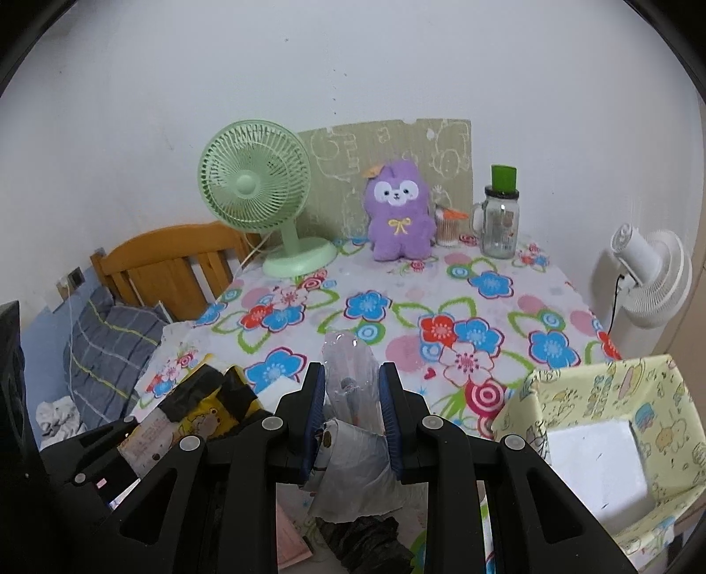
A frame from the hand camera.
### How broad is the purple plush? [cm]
12.2

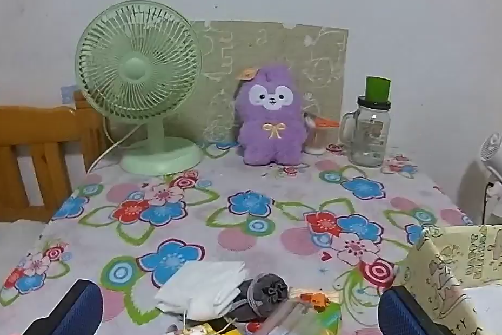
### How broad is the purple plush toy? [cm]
12.8

